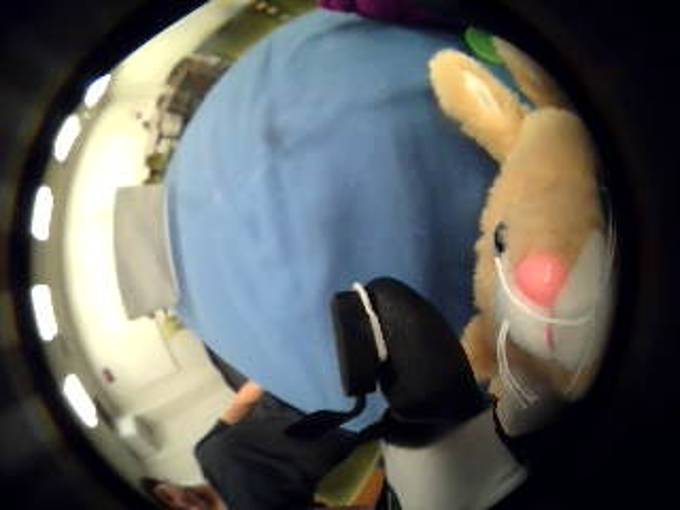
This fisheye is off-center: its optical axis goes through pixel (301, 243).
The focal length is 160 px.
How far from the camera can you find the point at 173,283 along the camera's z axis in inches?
13.93

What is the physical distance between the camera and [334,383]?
0.397ft

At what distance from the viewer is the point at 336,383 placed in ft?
0.393

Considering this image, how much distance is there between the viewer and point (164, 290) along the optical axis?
0.332 meters
